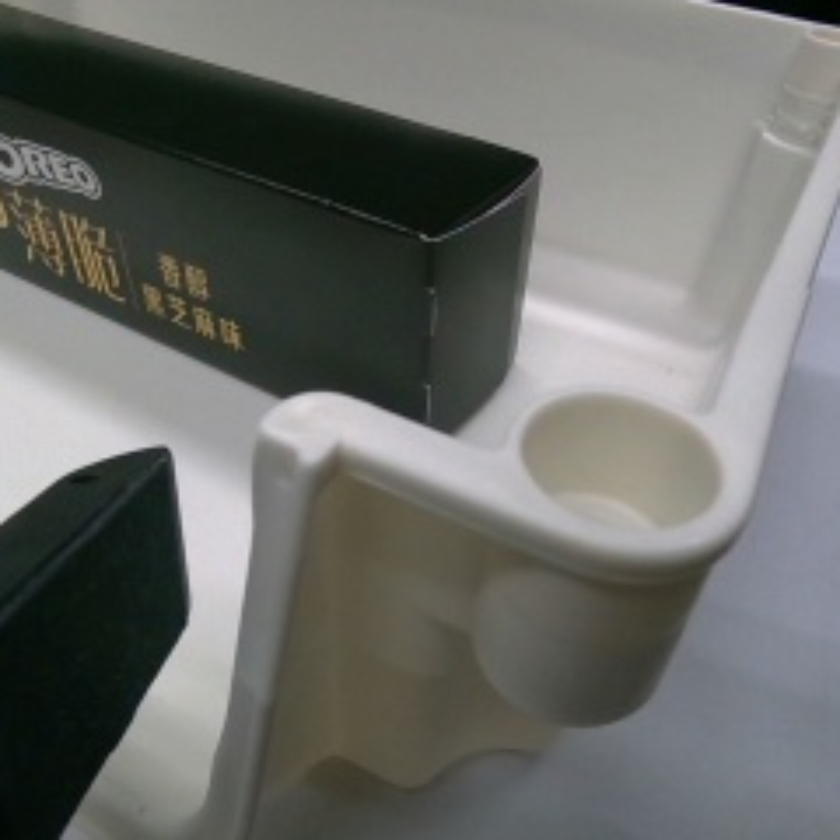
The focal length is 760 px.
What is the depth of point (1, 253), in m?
0.210
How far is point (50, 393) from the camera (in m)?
0.180
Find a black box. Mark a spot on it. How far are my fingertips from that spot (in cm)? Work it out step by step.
Where the fingertips would meet: at (524, 464), depth ≈ 11.2 cm
Black box: at (288, 229), depth ≈ 14.9 cm
Ahead = object depth - fingertip depth = 14.9 - 11.2 = 3.7 cm
Right of the fingertips ≈ -4.3 cm
Down from the fingertips ≈ -4.4 cm
Distance = √(ahead² + right² + down²) = √(3.7² + (-4.3)² + (-4.4)²) = 7.2 cm
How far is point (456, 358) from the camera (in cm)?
16.2
